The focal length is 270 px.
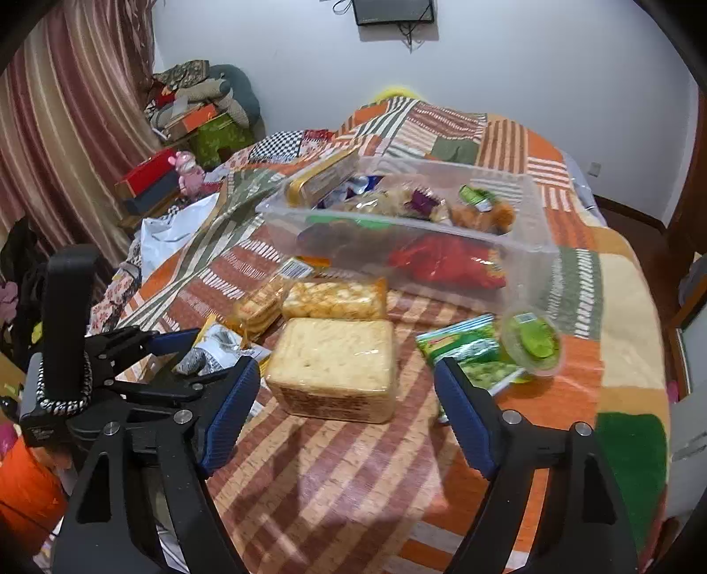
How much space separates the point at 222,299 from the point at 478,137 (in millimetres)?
641

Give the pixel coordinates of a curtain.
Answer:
[58,133]

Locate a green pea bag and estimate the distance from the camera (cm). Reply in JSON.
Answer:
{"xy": [473, 356], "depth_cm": 16.1}

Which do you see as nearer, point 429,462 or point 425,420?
point 429,462

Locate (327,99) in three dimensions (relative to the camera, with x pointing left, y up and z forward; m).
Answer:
(0.105, 1.155, 1.332)

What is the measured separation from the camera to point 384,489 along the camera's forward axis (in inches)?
4.80

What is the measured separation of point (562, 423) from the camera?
126 mm

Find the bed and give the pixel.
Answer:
(628, 274)

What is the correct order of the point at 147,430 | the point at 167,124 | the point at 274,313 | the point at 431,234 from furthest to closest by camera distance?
the point at 167,124
the point at 274,313
the point at 431,234
the point at 147,430

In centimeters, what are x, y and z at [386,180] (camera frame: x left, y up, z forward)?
(-5.1, 13.9, 31.5)

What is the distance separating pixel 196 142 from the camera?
1249 mm

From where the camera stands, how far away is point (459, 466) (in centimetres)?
12.5

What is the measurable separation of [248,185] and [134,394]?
1.194 feet

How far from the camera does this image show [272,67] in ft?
3.955

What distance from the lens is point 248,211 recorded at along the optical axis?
0.374 m

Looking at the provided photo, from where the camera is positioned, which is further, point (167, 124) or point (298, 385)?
point (167, 124)

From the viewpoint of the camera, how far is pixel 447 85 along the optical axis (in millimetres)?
1072

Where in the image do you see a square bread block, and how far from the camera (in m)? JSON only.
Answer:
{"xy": [334, 367], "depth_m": 0.152}

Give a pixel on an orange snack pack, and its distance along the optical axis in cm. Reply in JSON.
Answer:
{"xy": [336, 299], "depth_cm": 18.6}

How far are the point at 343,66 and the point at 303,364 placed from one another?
164.0 cm

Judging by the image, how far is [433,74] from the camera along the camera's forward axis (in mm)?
1050

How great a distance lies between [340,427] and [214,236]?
1.084 ft

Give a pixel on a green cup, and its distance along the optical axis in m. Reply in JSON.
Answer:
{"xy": [533, 342], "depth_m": 0.147}
